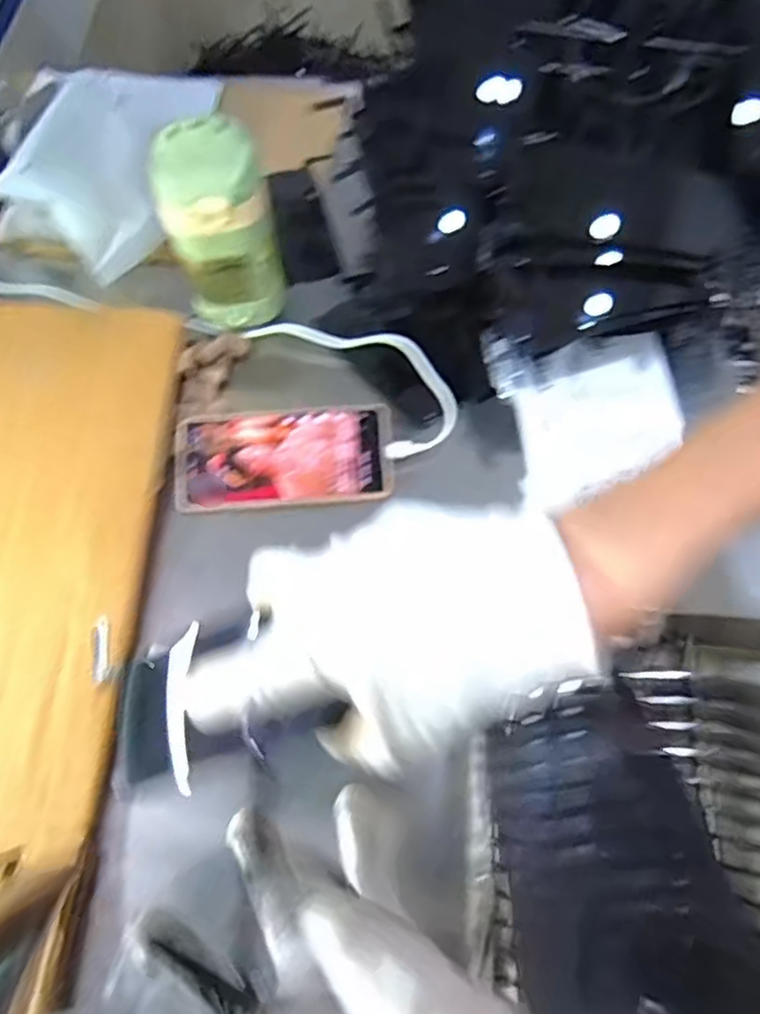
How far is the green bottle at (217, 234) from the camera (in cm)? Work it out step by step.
Edges: (195, 118), (244, 329)
Physical size parallel to the image plane ≈ 17.3 cm
Size in the image = √((244 − 195)² + (329 − 118)²) = 217 px
Focal length ≈ 660 px
Depth = focal length × physical size / size in the image = 660 × 17.3 / 217 = 52.6 cm
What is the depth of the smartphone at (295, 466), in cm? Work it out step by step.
Edges: (173, 476), (391, 462)
Physical size parallel to the image plane ≈ 16.9 cm
Size in the image = √((391 − 173)² + (476 − 462)²) = 218 px
Depth = focal length × physical size / size in the image = 660 × 16.9 / 218 = 51.2 cm
